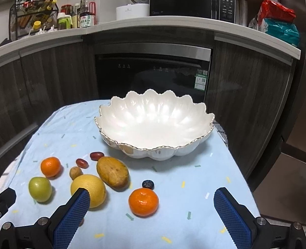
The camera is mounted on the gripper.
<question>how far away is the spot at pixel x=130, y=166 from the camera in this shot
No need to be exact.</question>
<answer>About 30 cm.</answer>
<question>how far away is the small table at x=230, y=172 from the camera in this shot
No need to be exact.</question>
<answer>About 27 cm.</answer>
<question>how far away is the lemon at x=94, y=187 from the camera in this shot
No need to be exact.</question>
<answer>About 20 cm.</answer>
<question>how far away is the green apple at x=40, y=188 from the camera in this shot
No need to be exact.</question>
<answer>About 19 cm.</answer>
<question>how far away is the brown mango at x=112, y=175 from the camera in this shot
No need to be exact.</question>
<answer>About 24 cm.</answer>
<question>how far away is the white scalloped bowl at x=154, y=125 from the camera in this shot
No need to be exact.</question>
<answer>About 42 cm.</answer>
